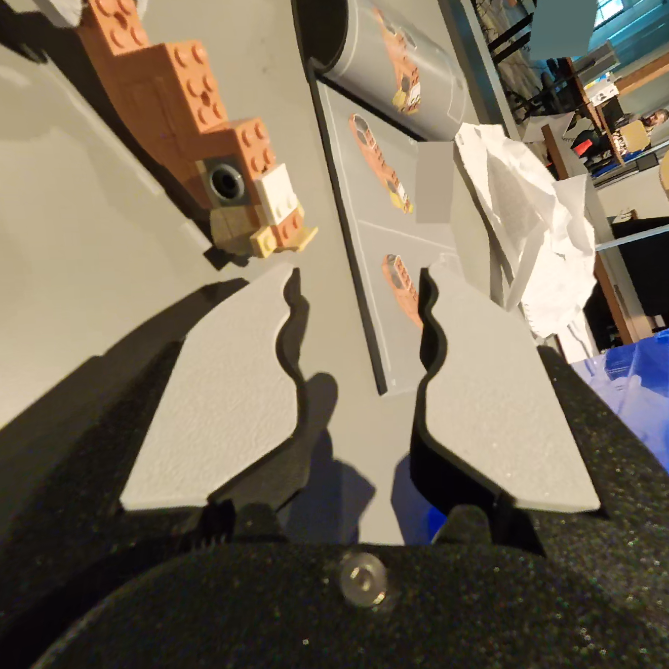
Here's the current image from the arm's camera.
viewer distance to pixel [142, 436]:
3.0 in.
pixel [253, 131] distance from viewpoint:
4.9 in.
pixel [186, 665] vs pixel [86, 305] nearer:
Pixel [186, 665].
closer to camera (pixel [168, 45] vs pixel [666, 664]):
Pixel [666, 664].
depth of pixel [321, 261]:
7.6 in.
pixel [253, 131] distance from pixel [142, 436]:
3.7 in.
